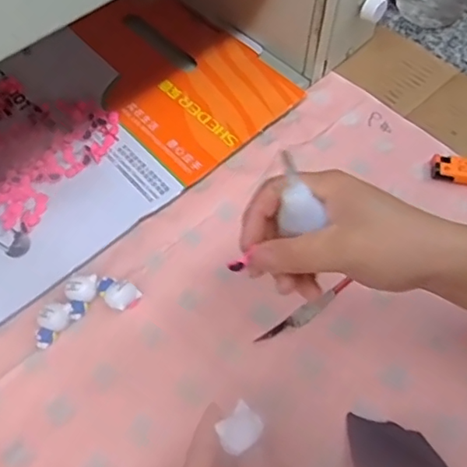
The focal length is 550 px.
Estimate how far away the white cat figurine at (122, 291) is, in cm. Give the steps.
Edge pixels: (103, 277), (132, 305)
True size ≈ 3.2 cm
Apparent size = √((132 - 103)² + (305 - 277)²) = 40 px
Distance from the camera = focal length · true size / apparent size = 550 · 3.2 / 40 = 44.0 cm
